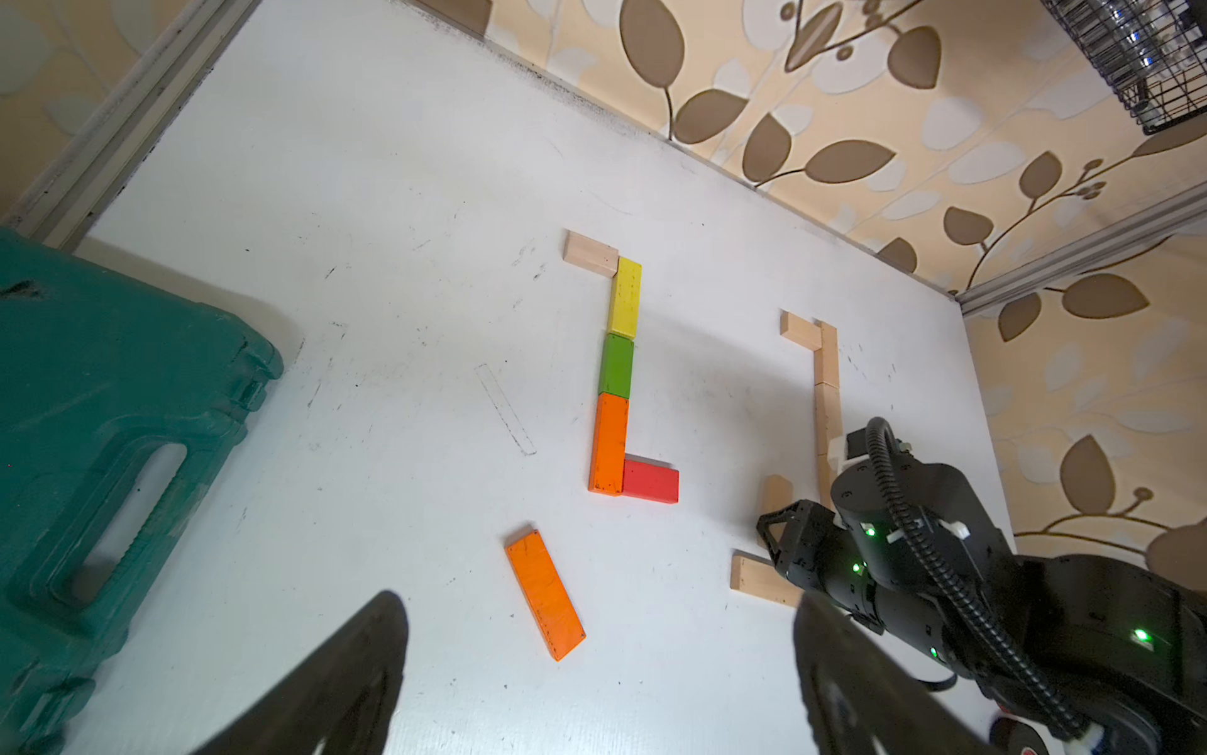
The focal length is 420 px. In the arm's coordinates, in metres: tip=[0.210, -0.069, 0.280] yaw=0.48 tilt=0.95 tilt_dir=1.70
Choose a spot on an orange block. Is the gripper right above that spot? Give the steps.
Orange block: at (555, 615)
Spot straight below the gripper: (448, 579)
Error right in the image ≈ 0.084 m
Error up in the image ≈ -0.026 m
Image right, in the arm's axes = (cos(yaw), sin(yaw)) = (cos(0.48), sin(0.48)) = (0.887, 0.462)
Image up, in the arm's axes = (-sin(yaw), cos(yaw)) = (-0.462, 0.887)
Move = error right × image right + error up × image up = 0.084 × (0.887, 0.462) + (-0.026) × (-0.462, 0.887) = (0.087, 0.016) m
New position = tip + move = (0.210, -0.069) + (0.087, 0.016) = (0.297, -0.053) m
Distance to move = √(0.087² + 0.016²) = 0.088 m
Lined up (within 0.02 m)? 0.088 ≥ 0.02, so no
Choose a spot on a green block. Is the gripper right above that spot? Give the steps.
Green block: at (618, 347)
Spot straight below the gripper: (448, 579)
Error right in the image ≈ 0.138 m
Error up in the image ≈ 0.202 m
Image right, in the arm's axes = (cos(yaw), sin(yaw)) = (cos(0.48), sin(0.48)) = (0.887, 0.462)
Image up, in the arm's axes = (-sin(yaw), cos(yaw)) = (-0.462, 0.887)
Move = error right × image right + error up × image up = 0.138 × (0.887, 0.462) + 0.202 × (-0.462, 0.887) = (0.029, 0.243) m
New position = tip + move = (0.210, -0.069) + (0.029, 0.243) = (0.239, 0.174) m
Distance to move = √(0.029² + 0.243²) = 0.245 m
Lined up (within 0.02 m)? 0.245 ≥ 0.02, so no
